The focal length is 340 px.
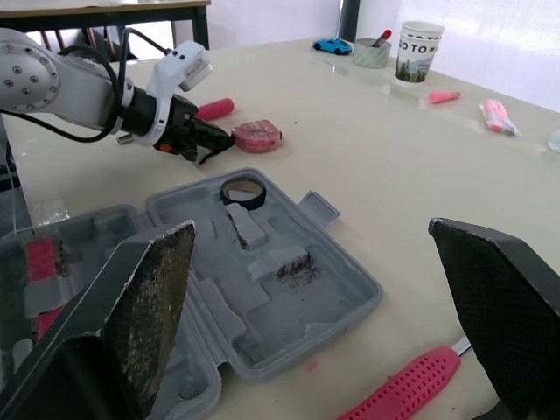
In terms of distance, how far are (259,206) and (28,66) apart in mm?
218

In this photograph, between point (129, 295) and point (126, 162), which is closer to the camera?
point (129, 295)

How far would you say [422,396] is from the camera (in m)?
0.203

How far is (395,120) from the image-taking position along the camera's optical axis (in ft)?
1.816

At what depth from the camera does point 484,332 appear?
0.076 metres

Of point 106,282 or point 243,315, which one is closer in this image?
point 106,282

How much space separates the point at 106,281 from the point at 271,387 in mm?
180

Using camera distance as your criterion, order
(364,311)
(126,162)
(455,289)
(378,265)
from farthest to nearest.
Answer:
(126,162), (378,265), (364,311), (455,289)

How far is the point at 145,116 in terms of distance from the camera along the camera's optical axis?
1.139 ft

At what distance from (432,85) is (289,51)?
0.350 meters

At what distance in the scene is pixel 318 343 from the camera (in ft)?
0.719

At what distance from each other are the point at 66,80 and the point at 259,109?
30.0 centimetres

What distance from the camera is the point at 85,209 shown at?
0.337 meters

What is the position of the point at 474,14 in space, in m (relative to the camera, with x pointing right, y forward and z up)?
(0.415, 0.737, 0.423)

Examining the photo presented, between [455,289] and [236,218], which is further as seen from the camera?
[236,218]

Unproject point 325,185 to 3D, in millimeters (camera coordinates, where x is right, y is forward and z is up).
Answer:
(49, 397, 30)

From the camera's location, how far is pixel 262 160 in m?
0.428

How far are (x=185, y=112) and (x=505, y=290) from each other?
1.195 ft

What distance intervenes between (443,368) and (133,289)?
0.220 meters

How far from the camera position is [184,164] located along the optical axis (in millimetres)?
407

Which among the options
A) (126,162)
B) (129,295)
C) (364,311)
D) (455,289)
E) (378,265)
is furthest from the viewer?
(126,162)

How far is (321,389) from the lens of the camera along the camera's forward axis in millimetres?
212

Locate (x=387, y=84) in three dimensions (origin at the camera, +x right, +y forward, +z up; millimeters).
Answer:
(209, 685, 252)
